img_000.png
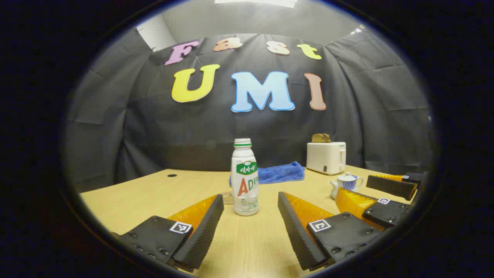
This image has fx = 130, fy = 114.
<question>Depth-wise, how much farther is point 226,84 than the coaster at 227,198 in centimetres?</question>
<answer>Looks like 29.8 cm.</answer>
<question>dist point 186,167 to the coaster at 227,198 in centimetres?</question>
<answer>I get 47.4 cm.</answer>
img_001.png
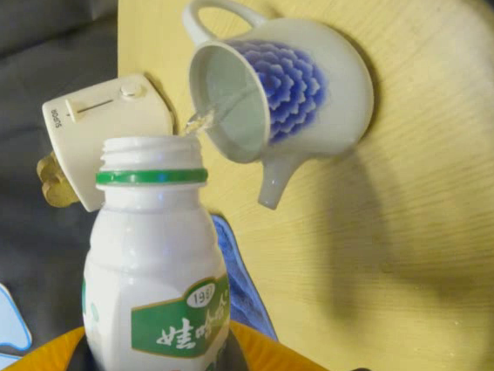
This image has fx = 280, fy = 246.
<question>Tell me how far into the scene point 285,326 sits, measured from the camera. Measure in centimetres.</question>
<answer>35.2 cm from the camera.</answer>
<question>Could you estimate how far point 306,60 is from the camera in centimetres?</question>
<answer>The camera is 13.9 cm from point 306,60.</answer>
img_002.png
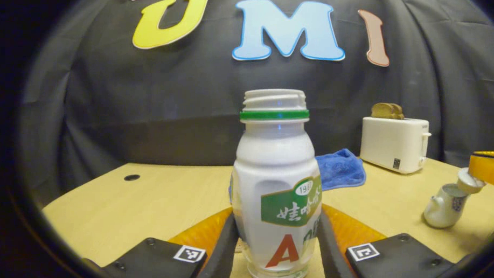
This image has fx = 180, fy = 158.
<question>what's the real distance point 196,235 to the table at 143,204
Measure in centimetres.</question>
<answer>They're about 32.8 cm apart.</answer>
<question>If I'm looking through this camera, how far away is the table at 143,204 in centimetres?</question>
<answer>That's 32.2 cm.</answer>
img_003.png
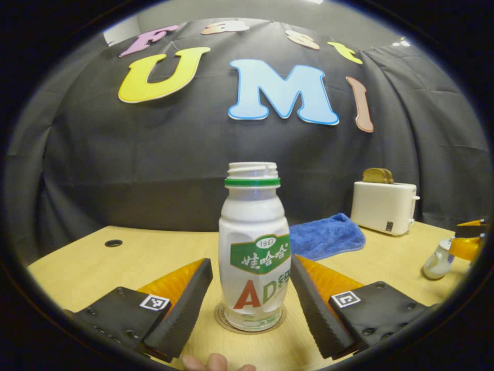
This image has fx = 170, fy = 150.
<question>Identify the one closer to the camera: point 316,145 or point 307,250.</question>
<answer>Point 307,250.</answer>
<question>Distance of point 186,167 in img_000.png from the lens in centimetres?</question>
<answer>That's 70.0 cm.</answer>
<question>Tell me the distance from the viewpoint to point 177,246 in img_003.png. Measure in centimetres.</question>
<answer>Close to 38.0 cm.</answer>
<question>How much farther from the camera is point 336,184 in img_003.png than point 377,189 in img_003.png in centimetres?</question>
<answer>Approximately 11.8 cm.</answer>
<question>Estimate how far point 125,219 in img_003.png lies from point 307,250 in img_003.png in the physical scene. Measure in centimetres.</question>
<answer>approx 55.7 cm</answer>
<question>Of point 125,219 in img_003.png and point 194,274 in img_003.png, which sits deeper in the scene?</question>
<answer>Point 125,219 in img_003.png is more distant.</answer>
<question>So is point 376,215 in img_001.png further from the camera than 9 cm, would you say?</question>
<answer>yep</answer>
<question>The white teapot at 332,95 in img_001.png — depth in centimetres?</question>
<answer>It's roughly 14.6 cm from the lens.</answer>
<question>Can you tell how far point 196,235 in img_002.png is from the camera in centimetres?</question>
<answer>Roughly 9.2 cm from the viewpoint.</answer>
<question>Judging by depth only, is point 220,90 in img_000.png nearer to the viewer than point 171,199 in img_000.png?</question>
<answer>nope</answer>
